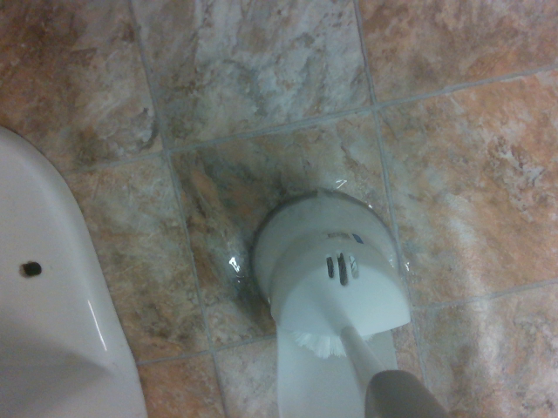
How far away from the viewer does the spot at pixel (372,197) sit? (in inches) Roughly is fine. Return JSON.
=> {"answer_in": 19}
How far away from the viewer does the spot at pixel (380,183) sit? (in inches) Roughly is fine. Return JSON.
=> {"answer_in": 19}
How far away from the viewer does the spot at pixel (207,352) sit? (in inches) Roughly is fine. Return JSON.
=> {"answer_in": 20}
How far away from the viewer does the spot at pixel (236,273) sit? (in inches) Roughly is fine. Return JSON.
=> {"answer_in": 19}
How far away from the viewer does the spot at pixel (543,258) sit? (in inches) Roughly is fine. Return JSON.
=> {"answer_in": 19}
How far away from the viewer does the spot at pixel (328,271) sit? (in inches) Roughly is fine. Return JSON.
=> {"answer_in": 13}
